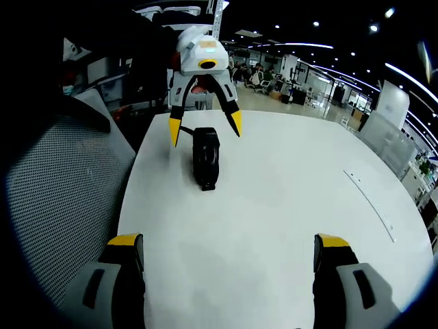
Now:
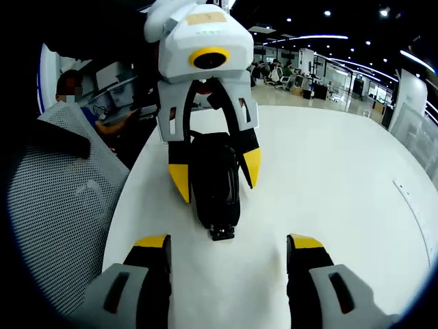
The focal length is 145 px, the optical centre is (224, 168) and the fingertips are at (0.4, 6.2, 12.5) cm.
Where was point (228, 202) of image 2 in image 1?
[212, 164]
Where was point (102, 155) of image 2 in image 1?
[115, 135]
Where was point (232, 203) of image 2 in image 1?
[214, 164]
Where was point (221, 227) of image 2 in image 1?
[208, 181]
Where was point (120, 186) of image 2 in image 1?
[128, 163]
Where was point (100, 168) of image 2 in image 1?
[115, 146]
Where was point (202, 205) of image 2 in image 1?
[195, 164]
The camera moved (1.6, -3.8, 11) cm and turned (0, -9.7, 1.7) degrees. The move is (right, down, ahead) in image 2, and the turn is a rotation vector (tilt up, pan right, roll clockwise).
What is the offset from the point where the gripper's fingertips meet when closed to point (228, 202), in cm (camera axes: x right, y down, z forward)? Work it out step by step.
In image 1: (212, 164)
Lens distortion: small
With the camera's turn undone = (212, 164) rotated by (0, 9.7, -1.7) degrees = (236, 164)
Disparity in y = 164 - 202 = -38 px
Pixels from centre = 164 - 168 = -4 px
Depth = (focal length * move down - pixels from centre * move ahead) / disparity = (145 * (-3.8) - (-4) * 11) / (-38) = (-551 - (-44)) / (-38) = -507 / (-38) = 13.3 cm
Right of the camera = (x - centre x) * depth / focal length = (228 - 224) * 13.3 / 145 = 0.4 cm
Down from the camera = (y - centre y) * depth / focal length = (202 - 168) * 13.3 / 145 = 3.1 cm
From the fingertips = (right, down, depth) - fingertips = (0.4, 3.1, 13.3) - (0.4, 6.2, 12.5) = (0.0, -3.1, 0.8) cm
Between the fingers? no
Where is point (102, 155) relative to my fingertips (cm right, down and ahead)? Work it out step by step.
In image 1: (115, 135)
Lens distortion: too large to triangulate
Estimated depth ≈ 18.6 cm
Right of the camera ≈ -21.3 cm
Down from the camera ≈ -2.3 cm
From the fingertips = (right, down, depth) - fingertips = (-21.3, -2.3, 18.6) - (0.4, 6.2, 12.5) = (-21.7, -8.5, 6.1) cm
Between the fingers? no
